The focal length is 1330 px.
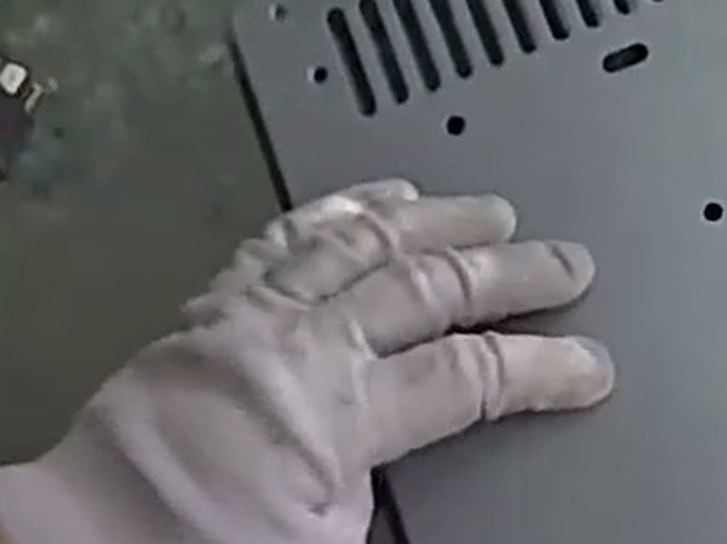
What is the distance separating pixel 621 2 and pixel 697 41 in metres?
0.026

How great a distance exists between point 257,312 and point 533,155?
0.092m

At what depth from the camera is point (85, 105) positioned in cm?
43.1

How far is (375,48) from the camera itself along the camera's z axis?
1.291 ft

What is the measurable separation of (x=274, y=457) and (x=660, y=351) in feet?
0.356

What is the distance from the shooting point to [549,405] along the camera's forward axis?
338mm

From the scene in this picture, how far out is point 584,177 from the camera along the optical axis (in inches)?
14.56

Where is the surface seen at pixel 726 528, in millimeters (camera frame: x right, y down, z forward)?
(96, 68, 340)

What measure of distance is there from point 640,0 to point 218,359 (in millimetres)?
157

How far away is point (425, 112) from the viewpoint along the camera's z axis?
0.385 meters

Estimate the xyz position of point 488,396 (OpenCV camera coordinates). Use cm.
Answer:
(3.1, 3.1, 32.9)

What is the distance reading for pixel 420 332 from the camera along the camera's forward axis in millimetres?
335

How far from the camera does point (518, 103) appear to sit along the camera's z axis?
37.9 centimetres

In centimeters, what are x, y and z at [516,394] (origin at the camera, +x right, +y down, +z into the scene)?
(3.9, 3.1, 33.5)

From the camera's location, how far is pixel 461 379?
32.4 cm

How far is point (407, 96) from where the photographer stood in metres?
0.388
